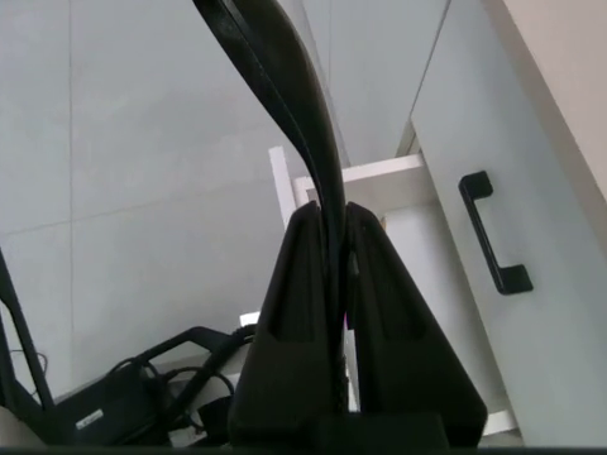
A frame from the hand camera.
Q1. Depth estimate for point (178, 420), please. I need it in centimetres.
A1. 68.1 centimetres.

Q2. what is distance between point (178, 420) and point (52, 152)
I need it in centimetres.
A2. 87.2 centimetres.

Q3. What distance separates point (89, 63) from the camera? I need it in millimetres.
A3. 1240 millimetres.

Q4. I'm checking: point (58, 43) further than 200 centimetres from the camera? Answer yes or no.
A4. No.

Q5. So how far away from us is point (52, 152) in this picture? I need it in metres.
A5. 1.153 metres.

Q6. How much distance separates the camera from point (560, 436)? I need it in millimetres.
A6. 299 millimetres.

